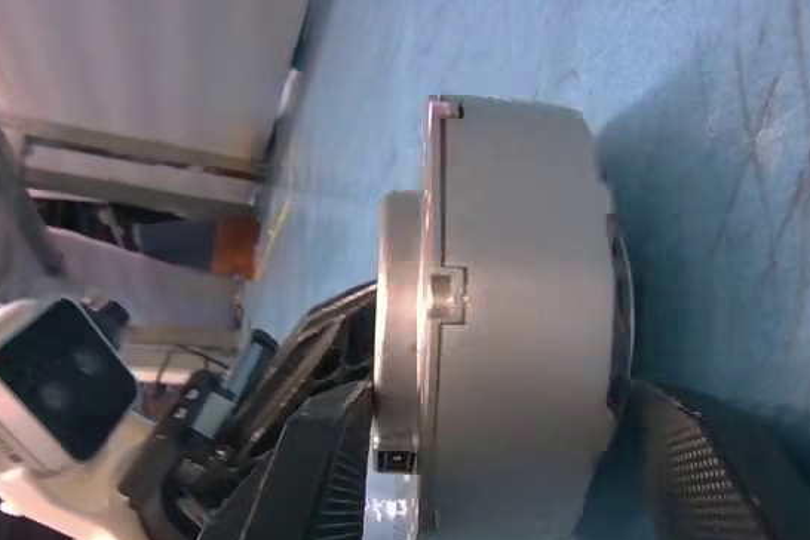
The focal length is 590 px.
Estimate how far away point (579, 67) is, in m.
0.141
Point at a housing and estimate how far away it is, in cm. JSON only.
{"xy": [508, 324], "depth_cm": 8.7}
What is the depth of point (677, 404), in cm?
8.6
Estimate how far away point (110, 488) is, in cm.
17.9
